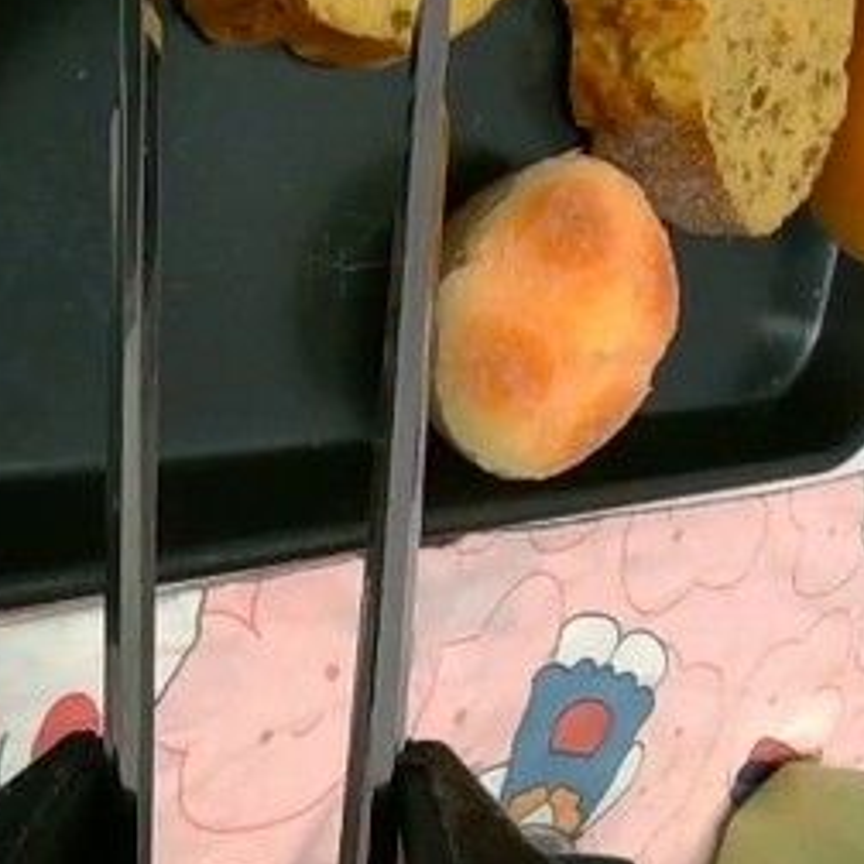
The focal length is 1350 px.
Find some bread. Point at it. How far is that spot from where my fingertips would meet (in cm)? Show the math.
Where the fingertips would meet: pixel (254, 768), depth: about 14.9 cm
Bread: pixel (560, 286), depth: about 26.2 cm
Ahead = object depth - fingertip depth = 26.2 - 14.9 = 11.3 cm
Right of the fingertips: about 5.5 cm
Down from the fingertips: about -8.1 cm
Total distance = sqrt(ahead^2 + right^2 + down^2) = sqrt(11.3^2 + 5.5^2 + (-8.1)^2) = 15.0 cm
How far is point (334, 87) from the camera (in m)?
0.254
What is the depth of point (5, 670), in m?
0.248
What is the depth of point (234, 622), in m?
0.281
